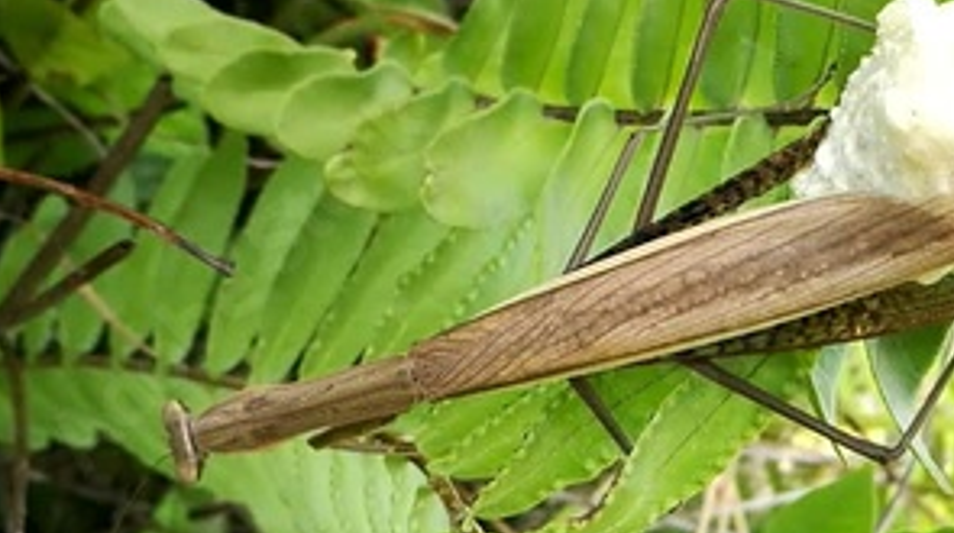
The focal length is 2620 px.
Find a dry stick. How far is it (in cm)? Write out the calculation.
Location: (95, 188)
Edge pixels: (8, 308), (169, 85)
Apparent size = sqrt((169 - 8)^2 + (308 - 85)^2) = 275 px
Physical size ≈ 2.7 cm
Distance from the camera = focal length * physical size / apparent size = 2620 * 2.7 / 275 = 25.7 cm
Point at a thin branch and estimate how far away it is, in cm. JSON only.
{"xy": [14, 314], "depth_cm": 25.5}
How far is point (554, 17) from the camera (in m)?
0.223
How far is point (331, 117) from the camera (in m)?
0.219
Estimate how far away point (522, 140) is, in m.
0.218
